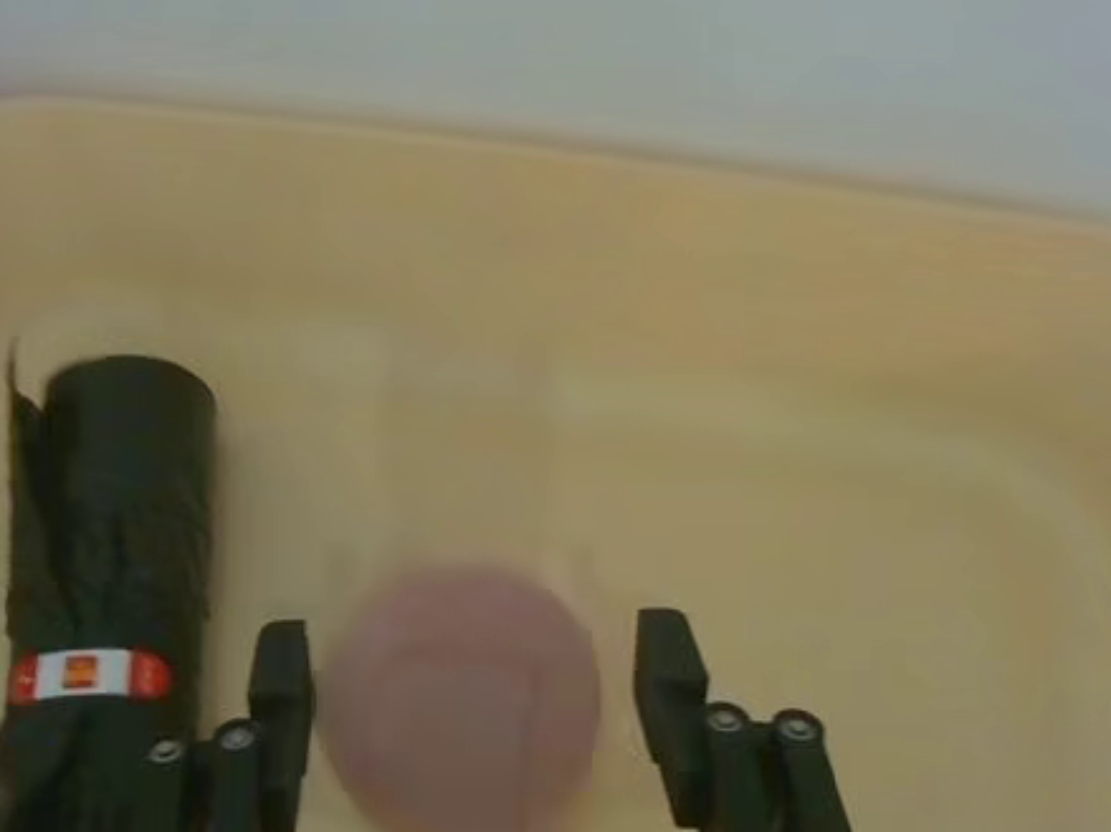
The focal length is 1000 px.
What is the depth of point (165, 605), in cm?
23.6
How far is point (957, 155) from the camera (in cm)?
22.8
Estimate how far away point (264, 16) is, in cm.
25.4
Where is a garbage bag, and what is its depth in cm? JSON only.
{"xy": [112, 456], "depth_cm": 24.8}
